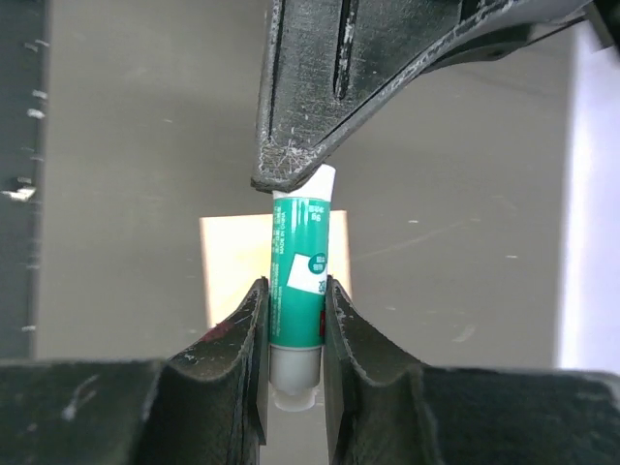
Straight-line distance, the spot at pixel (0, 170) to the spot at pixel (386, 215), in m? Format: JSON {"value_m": 0.39}
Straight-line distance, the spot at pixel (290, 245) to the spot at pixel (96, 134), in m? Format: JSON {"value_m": 0.31}
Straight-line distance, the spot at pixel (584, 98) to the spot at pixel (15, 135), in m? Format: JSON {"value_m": 0.77}
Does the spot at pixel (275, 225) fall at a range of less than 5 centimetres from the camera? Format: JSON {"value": false}
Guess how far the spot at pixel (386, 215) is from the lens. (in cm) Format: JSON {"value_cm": 47}
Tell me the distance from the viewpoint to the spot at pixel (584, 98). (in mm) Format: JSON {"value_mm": 610}
